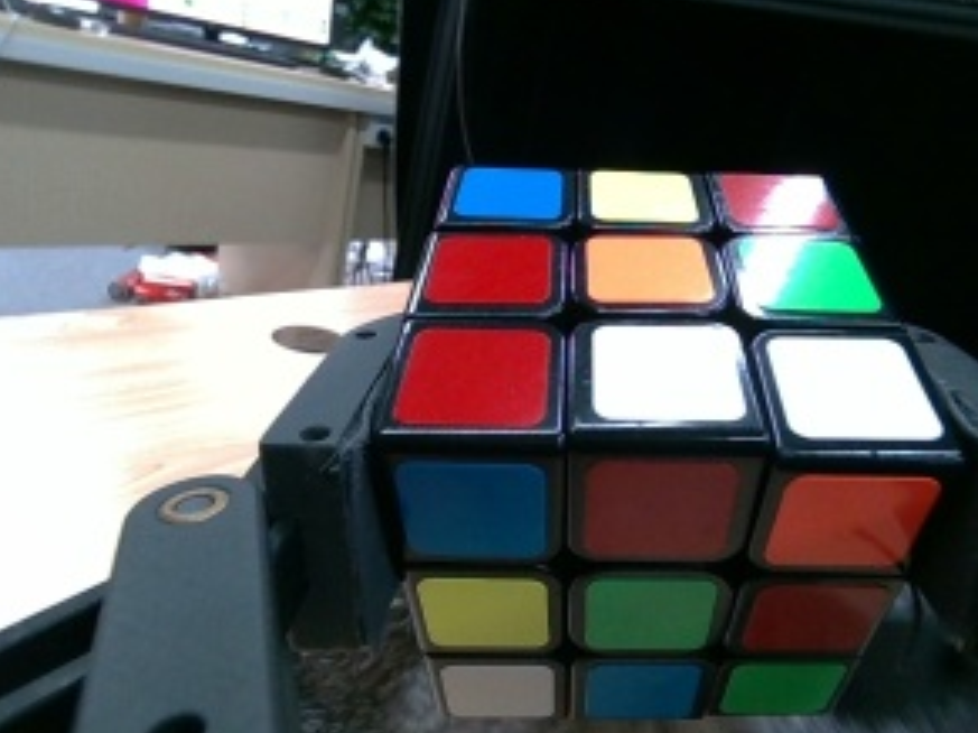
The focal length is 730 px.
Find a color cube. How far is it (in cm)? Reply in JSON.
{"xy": [667, 452], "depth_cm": 7.5}
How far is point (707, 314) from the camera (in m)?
0.090
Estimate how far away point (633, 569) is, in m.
0.085
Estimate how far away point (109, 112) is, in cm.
140.0
